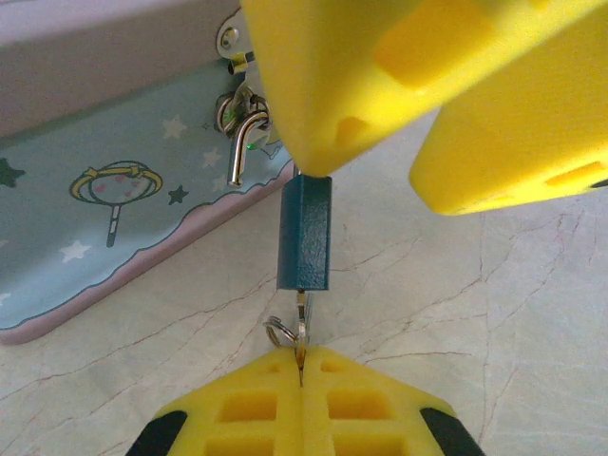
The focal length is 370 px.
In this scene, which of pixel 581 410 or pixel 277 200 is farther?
pixel 277 200

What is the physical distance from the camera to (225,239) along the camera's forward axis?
127 millimetres

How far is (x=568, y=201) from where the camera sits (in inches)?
6.24

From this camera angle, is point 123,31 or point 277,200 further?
point 277,200

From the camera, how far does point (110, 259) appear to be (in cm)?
10.2

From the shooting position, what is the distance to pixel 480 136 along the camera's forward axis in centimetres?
7.1

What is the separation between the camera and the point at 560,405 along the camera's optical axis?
0.342ft

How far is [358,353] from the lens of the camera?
0.108 m

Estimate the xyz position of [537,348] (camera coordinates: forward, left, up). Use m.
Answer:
(0.114, -0.074, -0.037)

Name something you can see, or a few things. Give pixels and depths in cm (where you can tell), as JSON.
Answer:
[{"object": "padlock", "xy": [304, 233], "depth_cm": 7.7}, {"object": "key", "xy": [301, 313]}]

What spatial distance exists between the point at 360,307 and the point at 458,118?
0.212 feet

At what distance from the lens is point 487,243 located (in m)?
0.139

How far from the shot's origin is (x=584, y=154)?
0.060 metres

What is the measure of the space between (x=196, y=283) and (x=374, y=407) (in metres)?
0.066

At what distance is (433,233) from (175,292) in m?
0.094

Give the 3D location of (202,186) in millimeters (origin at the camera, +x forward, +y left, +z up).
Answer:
(109, 28, 12)

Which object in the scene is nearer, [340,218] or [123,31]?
[123,31]

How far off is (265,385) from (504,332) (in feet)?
0.276
